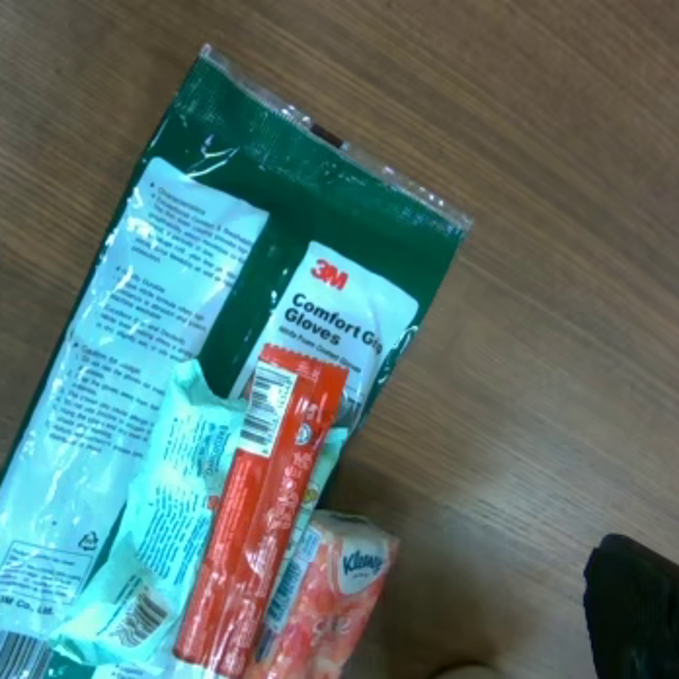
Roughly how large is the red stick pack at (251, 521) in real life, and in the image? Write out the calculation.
True size ≈ 11.9 cm
Opposite edges: (205, 663), (306, 358)
Size in the image = √((306 − 205)² + (663 − 358)²) = 321 px
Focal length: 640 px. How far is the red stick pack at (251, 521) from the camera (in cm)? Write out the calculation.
Distance from the camera = focal length × true size / size in the image = 640 × 11.9 / 321 = 23.7 cm
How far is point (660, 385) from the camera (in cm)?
33.7
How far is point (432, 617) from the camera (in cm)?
31.9
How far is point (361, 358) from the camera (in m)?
0.272
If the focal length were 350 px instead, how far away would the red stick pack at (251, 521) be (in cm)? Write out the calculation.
Distance from the camera = focal length × true size / size in the image = 350 × 11.9 / 321 = 13.0 cm
